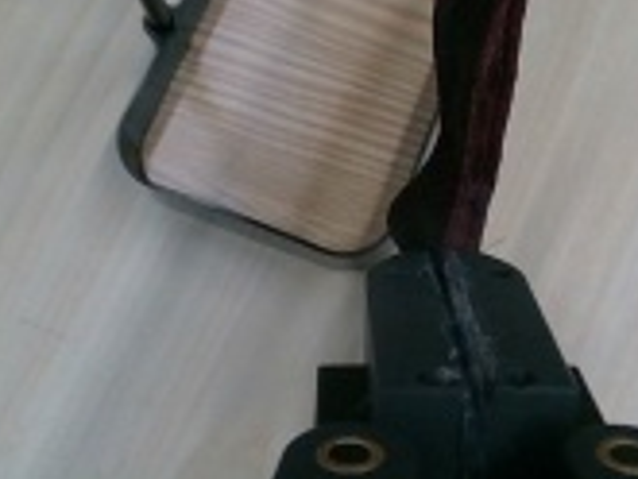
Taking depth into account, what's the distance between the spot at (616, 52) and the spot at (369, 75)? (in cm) 9.4
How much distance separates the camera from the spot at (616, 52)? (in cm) 31.1
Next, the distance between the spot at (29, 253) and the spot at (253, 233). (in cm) 8.4
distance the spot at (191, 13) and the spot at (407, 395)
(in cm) 24.7
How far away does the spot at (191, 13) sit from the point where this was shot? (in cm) 30.4
